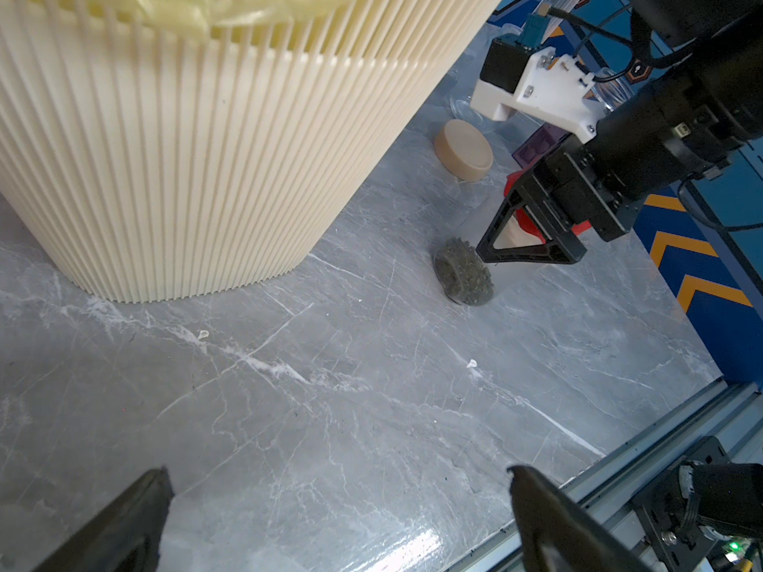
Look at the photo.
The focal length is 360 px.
> The gripper tips — how far from the yellow bag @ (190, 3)? Answer in a sentence.
The gap between the jaw tips and the yellow bag is about 12.3 cm.
